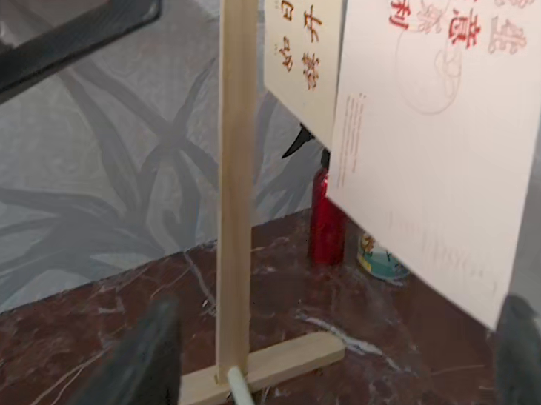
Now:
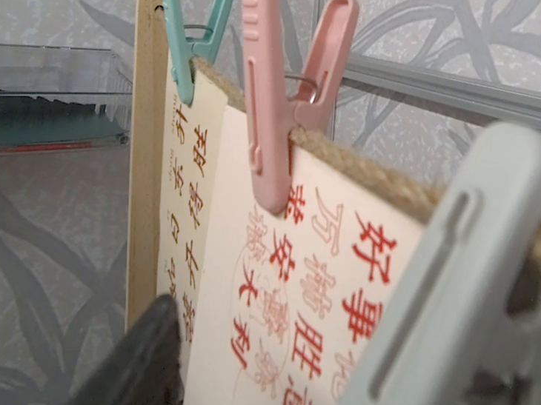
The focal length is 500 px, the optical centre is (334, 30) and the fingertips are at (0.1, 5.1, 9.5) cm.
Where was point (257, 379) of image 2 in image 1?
[420, 29]
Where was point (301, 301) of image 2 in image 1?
out of view
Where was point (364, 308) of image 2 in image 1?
out of view
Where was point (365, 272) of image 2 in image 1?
out of view
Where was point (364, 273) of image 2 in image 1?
out of view
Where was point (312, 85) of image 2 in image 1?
out of view
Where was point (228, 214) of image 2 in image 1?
out of view
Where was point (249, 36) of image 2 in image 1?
out of view
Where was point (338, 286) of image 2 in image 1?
out of view
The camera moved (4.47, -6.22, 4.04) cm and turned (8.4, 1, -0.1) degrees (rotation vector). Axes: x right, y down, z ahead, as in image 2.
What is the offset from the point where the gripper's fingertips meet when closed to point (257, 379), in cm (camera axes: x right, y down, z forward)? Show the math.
Same point in image 1: (420, 29)
Lens distortion: small, but non-square pixels can throw off triangulation
Depth by eye ≈ 13.9 cm
Right of the camera ≈ -2.1 cm
Down from the camera ≈ 9.1 cm
From the fingertips = (right, down, depth) - fingertips = (-2.1, 9.1, 13.9) - (0.1, 5.1, 9.5) = (-2.2, 4.0, 4.4) cm
Would the fingertips close on that exact spot? no
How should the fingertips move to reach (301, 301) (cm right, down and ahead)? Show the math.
Same point in image 1: out of view, so can't triangulate
Depth by eye ≈ 12.5 cm
Right of the camera ≈ -0.8 cm
Down from the camera ≈ 6.3 cm
From the fingertips = (right, down, depth) - fingertips = (-0.8, 6.3, 12.5) - (0.1, 5.1, 9.5) = (-0.9, 1.2, 3.0) cm
Would the fingertips close on that exact spot? no
